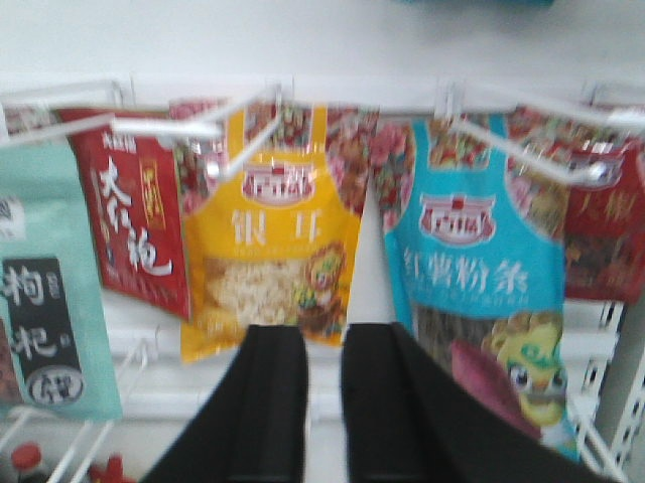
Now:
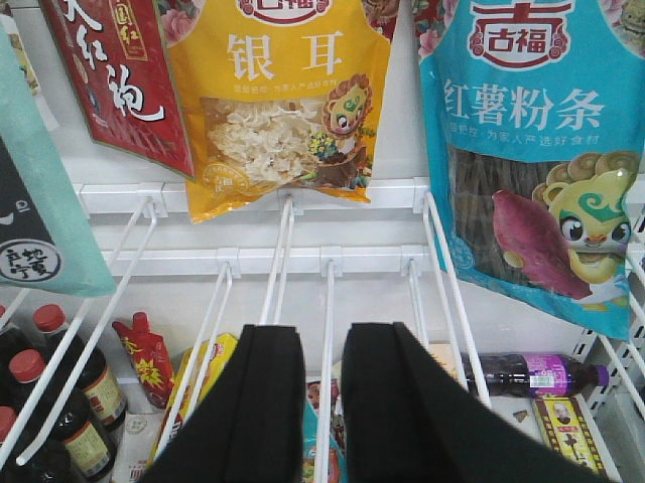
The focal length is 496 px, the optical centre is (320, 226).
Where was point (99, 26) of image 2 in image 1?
[129, 201]
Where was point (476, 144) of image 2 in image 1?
[432, 301]
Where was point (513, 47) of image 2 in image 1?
[454, 228]
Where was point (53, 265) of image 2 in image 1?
[76, 391]
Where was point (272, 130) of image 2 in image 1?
[261, 284]
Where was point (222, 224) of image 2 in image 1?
[207, 369]
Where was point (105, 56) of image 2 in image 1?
[129, 223]
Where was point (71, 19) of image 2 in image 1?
[106, 195]
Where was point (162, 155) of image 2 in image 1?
[164, 301]
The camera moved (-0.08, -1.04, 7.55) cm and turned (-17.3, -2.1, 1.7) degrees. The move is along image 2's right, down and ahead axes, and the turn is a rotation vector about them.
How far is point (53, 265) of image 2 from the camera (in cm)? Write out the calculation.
Match in image 1: (76, 391)
Lens distortion: small
Without the rotation = (76, 391) rotated by (17.3, 2.1, -1.7) degrees = (113, 240)
Parallax in x = 113 - 53 = 60 px
Pixels from centre = 113 - 320 = -207 px
Depth = (focal length * move right - pixels from centre * move ahead) / parallax = (496 * (-0.08) - (-207) * 7.55) / 60 = (-39.68 - (-1562.85)) / 60 = 1523.17 / 60 = 25.4 cm
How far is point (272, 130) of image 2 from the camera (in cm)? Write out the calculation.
Match in image 1: (261, 284)
Lens distortion: small
Without the rotation = (261, 284) rotated by (17.3, 2.1, -1.7) degrees = (279, 134)
Parallax in x = 279 - 272 = 7 px, too small to triangulate
Estimated depth: about 41.9 cm
